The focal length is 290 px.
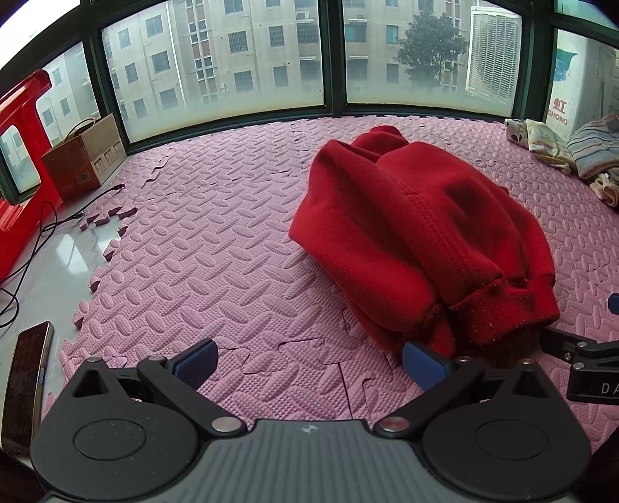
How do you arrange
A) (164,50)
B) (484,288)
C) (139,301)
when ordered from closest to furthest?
(484,288) < (139,301) < (164,50)

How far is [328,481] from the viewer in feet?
0.143

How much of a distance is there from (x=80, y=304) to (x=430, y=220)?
364 mm

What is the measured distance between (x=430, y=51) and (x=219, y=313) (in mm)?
801

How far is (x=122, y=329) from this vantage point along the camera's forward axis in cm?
22.4

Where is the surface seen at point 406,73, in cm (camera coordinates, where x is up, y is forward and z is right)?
(52.9, 59.7, 25.3)

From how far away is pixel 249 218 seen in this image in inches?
13.02

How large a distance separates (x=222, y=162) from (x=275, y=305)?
34.1 cm

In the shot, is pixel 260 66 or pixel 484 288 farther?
pixel 260 66

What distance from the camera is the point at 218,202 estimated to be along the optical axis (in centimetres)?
36.5

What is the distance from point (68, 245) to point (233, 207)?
0.316 meters

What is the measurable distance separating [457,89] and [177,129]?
79.8 centimetres

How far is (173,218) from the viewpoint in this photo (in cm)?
35.2

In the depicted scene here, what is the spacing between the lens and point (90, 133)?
1.485 feet

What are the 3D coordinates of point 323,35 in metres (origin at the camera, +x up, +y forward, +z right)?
(0.562, 0.507, 0.030)

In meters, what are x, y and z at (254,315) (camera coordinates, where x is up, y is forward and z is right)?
(-0.034, 0.230, -0.046)

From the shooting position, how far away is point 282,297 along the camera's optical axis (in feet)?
0.791

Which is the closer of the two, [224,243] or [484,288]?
[484,288]

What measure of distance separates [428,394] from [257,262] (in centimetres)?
22.5

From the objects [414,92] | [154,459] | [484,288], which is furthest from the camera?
[414,92]

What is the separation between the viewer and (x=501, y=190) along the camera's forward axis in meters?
0.219

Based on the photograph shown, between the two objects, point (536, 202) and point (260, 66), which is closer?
point (536, 202)

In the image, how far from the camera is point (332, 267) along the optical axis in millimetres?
202
